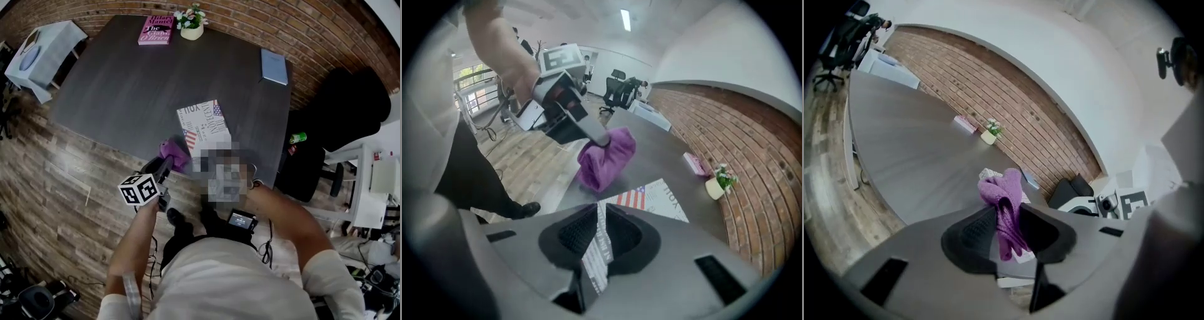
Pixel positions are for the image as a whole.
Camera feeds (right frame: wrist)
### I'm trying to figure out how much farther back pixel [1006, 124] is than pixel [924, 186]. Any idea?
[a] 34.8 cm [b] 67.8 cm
[b]

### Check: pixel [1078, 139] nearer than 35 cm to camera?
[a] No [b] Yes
[a]

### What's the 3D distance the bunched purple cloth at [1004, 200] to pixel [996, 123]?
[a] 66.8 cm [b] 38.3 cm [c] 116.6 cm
[a]

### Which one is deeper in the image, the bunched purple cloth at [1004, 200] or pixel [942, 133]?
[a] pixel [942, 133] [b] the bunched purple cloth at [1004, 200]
[a]

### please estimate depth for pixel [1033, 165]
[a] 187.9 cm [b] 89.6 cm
[b]

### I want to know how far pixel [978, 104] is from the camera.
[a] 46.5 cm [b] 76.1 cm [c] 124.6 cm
[b]

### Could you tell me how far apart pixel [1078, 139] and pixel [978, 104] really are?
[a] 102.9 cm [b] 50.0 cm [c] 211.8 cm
[a]

